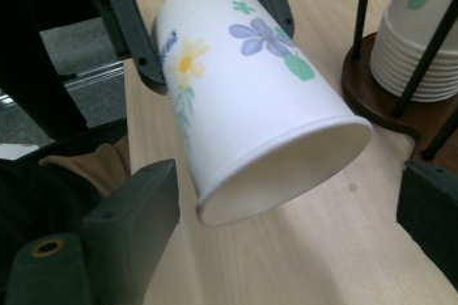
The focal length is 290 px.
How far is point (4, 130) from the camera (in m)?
1.13
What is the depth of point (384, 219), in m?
0.18
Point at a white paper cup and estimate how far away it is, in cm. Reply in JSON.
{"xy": [275, 134], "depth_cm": 7.3}
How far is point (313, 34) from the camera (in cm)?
27.4
